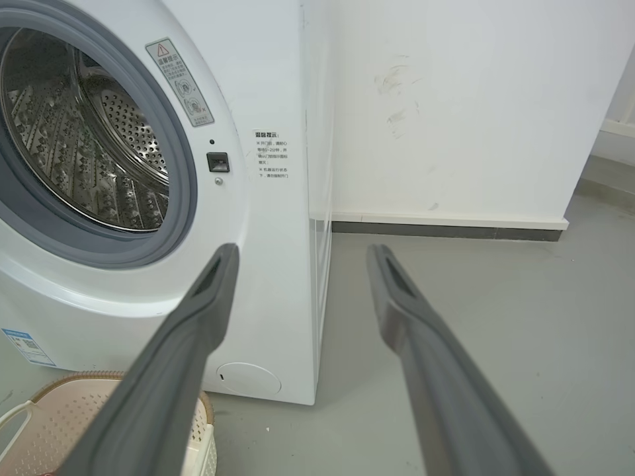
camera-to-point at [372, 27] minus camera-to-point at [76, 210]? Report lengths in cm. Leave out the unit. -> 23.7
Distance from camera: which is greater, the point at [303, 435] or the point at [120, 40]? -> point at [303, 435]
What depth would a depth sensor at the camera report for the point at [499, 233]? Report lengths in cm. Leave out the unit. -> 102.3
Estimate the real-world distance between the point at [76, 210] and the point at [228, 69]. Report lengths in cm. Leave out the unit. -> 42.7
